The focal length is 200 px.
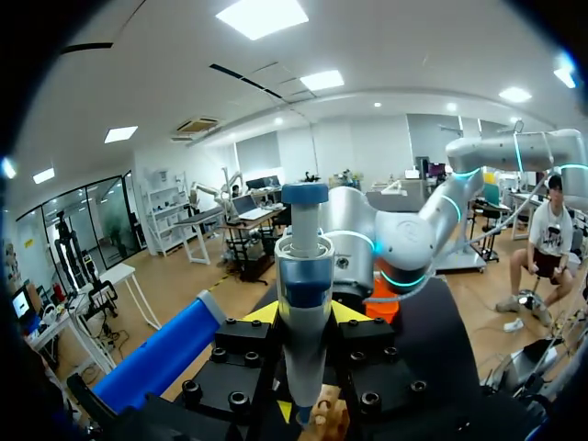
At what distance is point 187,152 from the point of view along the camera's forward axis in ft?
14.682

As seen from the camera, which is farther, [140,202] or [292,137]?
[292,137]

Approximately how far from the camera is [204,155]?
501.4 cm

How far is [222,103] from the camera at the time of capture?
2638mm

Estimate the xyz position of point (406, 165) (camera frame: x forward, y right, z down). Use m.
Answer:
(4.367, 2.694, -1.656)

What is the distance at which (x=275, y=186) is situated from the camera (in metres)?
5.701

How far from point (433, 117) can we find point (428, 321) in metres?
5.523

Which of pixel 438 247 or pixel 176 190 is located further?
pixel 176 190

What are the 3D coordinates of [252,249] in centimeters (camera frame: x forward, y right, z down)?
(269.4, -71.4, 28.2)

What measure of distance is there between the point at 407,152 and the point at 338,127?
6.331 feet

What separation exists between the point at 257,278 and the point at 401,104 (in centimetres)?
446.8

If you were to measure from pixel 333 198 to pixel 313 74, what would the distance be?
9.217ft

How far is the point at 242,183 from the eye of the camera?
10.883ft

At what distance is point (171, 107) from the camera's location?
2049 mm

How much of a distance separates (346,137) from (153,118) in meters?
4.451

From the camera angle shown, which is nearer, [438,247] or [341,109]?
[438,247]

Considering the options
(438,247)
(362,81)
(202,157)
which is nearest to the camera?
(438,247)

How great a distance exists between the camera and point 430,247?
0.837 ft

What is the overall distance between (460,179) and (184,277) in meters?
3.252

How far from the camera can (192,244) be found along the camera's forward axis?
399.6 cm

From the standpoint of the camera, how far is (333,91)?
2.907 m

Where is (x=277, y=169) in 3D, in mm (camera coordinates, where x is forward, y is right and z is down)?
(5637, -770, -1803)

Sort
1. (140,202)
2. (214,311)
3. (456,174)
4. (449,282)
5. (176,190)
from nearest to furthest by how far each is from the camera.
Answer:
(214,311) → (456,174) → (449,282) → (140,202) → (176,190)
